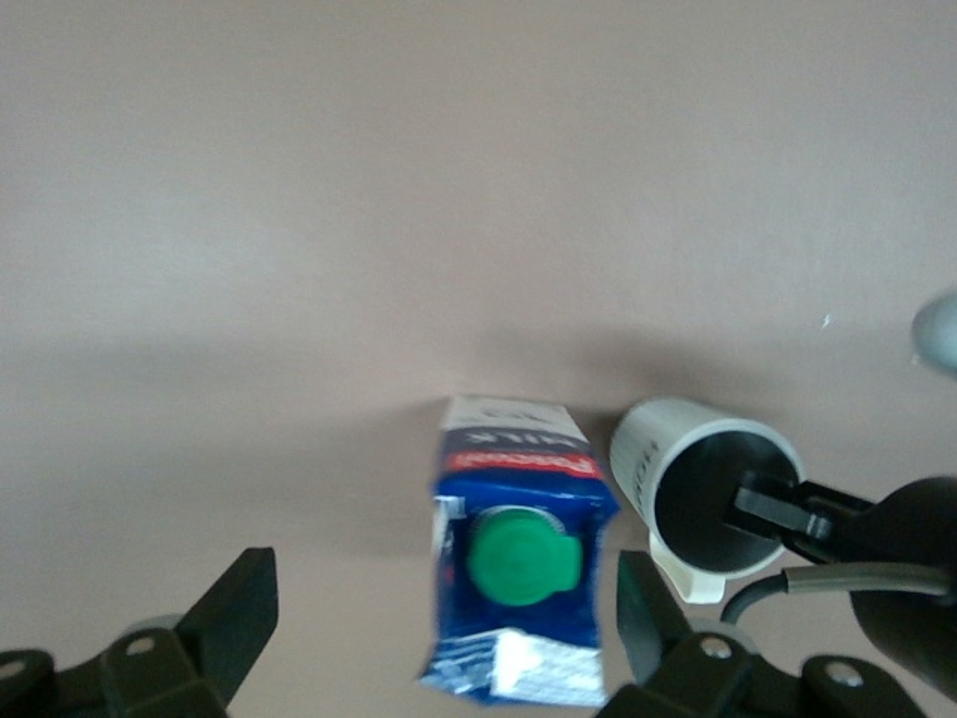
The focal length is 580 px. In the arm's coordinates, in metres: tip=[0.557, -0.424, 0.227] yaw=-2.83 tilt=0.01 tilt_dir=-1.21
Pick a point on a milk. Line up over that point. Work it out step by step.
Milk: at (522, 600)
Where the gripper would land: (453, 540)
Error right in the image: about 0.023 m
Error up in the image: about -0.018 m
Image right, in the arm's axes = (cos(yaw), sin(yaw)) = (cos(-2.83), sin(-2.83)) = (-0.952, -0.307)
Image up, in the arm's axes = (-sin(yaw), cos(yaw)) = (0.307, -0.952)
Move = error right * image right + error up * image up = 0.023 * (-0.952, -0.307) + (-0.018) * (0.307, -0.952) = (-0.027, 0.010) m
Target = tip + move = (0.557, -0.424) + (-0.027, 0.010) = (0.530, -0.414) m
Distance to move = sqrt((-0.027)^2 + 0.010^2) = 0.029 m
Lined up to begin with (within 0.02 m)? 0.029 >= 0.02, so no
